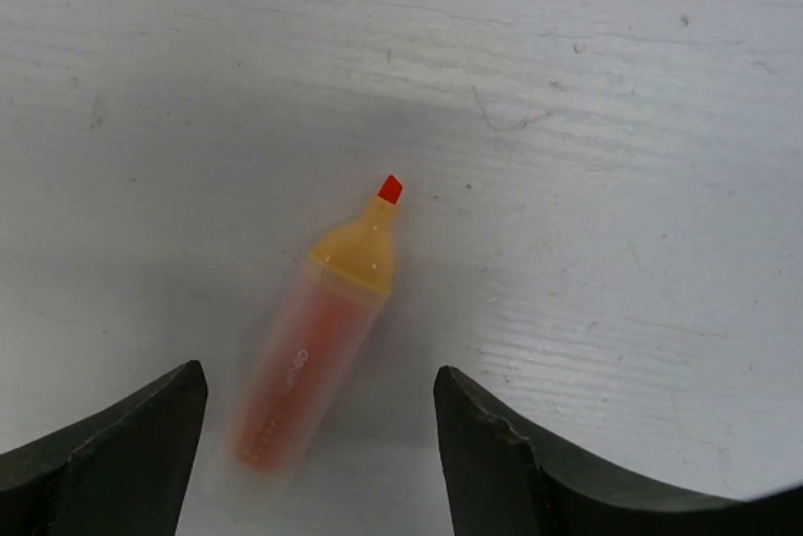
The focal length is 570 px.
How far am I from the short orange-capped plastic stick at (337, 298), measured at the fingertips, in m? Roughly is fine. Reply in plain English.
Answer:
0.02 m from the fingertips.
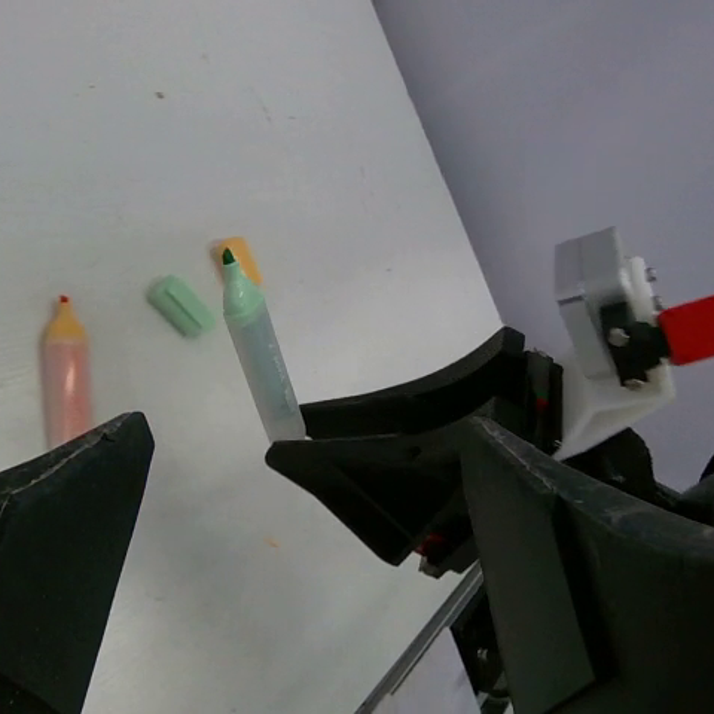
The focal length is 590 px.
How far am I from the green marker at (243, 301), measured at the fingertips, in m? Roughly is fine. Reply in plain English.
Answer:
0.10 m from the fingertips.
